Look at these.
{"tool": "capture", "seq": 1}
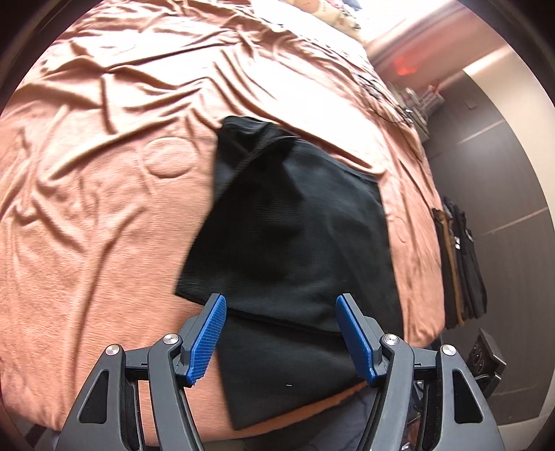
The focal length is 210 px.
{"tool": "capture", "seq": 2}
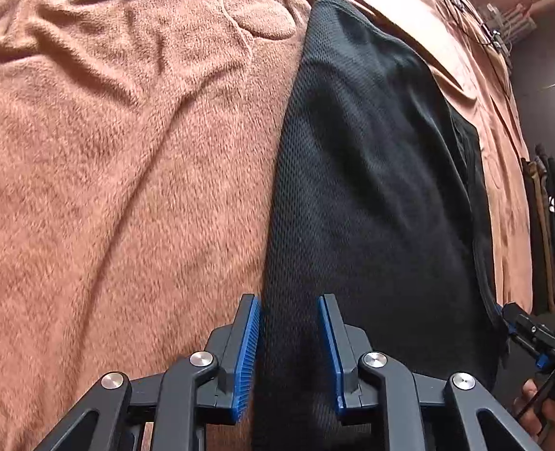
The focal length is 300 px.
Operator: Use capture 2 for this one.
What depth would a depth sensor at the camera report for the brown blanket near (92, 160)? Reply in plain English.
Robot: Depth: 0.098 m.
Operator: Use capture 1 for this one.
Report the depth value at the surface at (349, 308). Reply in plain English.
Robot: That's 0.099 m.
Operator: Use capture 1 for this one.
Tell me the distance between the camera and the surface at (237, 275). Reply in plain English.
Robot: Maybe 0.162 m.
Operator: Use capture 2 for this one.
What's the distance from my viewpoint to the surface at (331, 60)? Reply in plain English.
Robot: 0.167 m.
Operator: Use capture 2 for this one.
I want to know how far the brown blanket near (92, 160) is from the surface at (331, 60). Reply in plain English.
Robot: Just about 0.151 m.
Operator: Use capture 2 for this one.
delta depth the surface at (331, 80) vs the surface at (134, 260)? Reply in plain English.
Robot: Just about 0.061 m.
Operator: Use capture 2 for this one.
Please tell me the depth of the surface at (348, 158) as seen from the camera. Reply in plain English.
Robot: 0.158 m or so.
